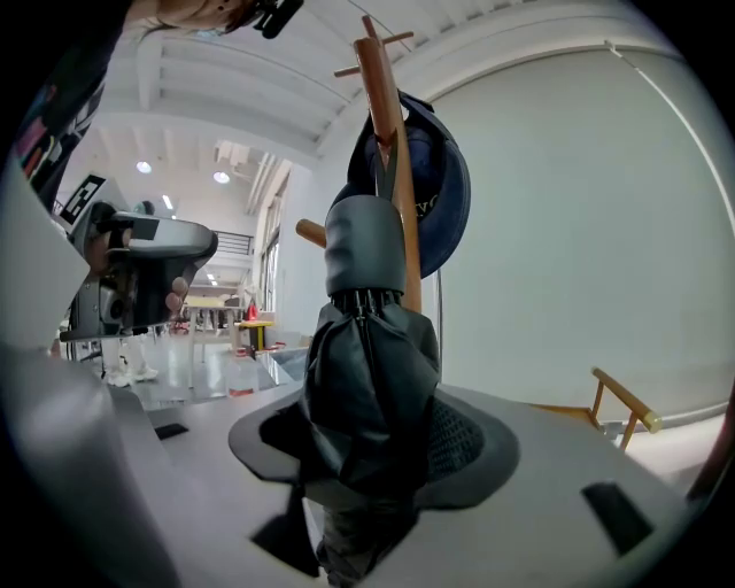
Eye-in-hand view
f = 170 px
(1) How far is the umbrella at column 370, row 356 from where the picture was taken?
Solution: About 7 centimetres from the camera.
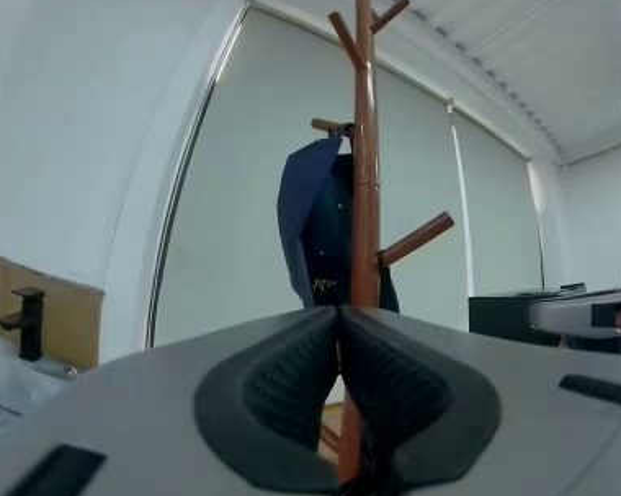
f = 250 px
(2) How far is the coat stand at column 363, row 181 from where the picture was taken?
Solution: About 28 centimetres from the camera.
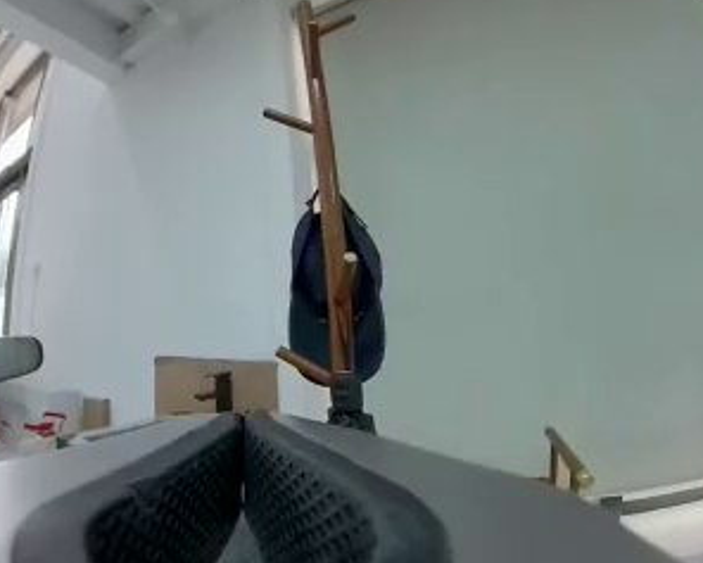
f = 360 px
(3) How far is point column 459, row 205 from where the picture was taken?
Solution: About 131 centimetres from the camera.
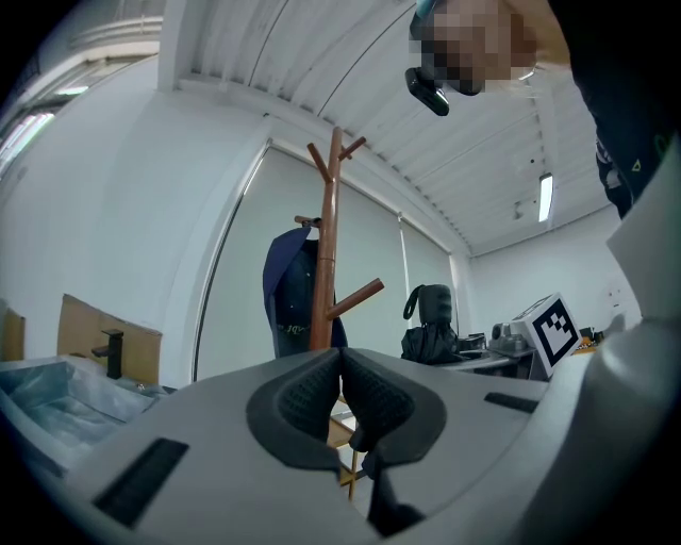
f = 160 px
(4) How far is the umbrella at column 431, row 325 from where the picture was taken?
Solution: About 17 centimetres from the camera.
